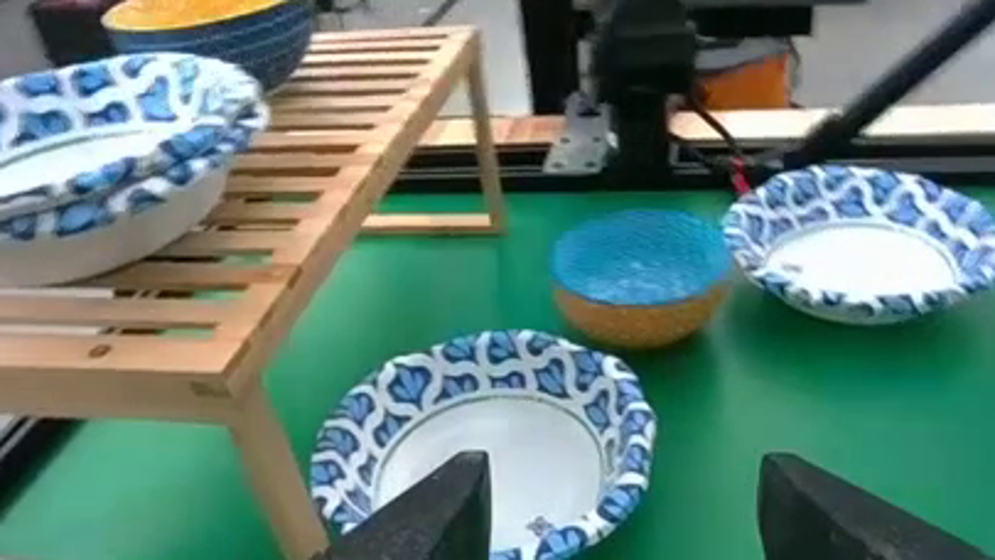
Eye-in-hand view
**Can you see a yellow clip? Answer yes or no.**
no

